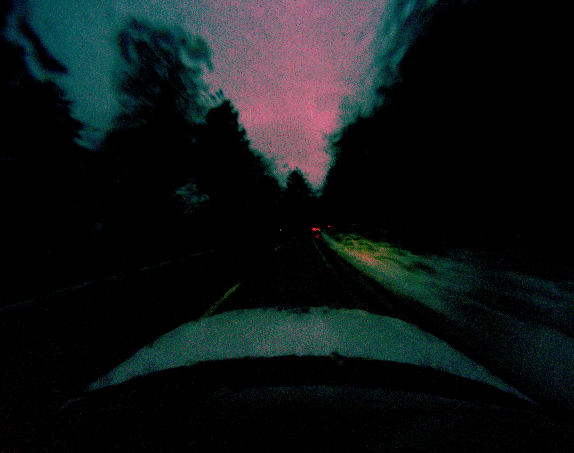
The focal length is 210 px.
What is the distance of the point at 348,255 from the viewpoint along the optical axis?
1160 cm

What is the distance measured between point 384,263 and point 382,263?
0.39 ft

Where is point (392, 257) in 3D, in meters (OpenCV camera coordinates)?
(3.70, 1.17, 7.80)

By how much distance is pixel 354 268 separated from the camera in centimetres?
739

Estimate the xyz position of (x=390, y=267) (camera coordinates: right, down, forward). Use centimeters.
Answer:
(344, 146, 747)

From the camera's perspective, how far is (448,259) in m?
5.53

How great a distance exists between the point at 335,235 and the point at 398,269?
1707cm

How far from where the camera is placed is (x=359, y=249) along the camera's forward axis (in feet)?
37.6

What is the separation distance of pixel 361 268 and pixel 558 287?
166 inches

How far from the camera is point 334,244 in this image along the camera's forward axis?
57.2 feet

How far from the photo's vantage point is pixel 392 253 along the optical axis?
26.8ft

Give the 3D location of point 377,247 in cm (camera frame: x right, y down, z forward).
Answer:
(395, 102, 978)

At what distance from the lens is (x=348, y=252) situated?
492 inches

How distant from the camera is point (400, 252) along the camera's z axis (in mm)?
7861

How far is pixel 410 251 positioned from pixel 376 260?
5.63 ft

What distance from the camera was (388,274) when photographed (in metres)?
7.01
